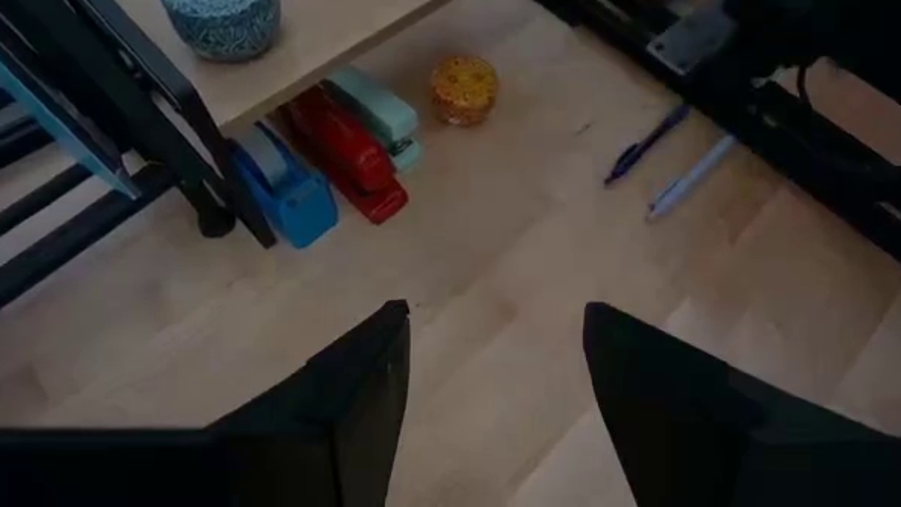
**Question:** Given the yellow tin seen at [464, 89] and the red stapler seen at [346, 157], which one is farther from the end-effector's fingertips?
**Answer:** the yellow tin

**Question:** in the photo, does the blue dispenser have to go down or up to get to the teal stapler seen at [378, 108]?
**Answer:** up

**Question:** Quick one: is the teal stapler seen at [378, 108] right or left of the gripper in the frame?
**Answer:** left

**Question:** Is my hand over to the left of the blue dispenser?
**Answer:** no

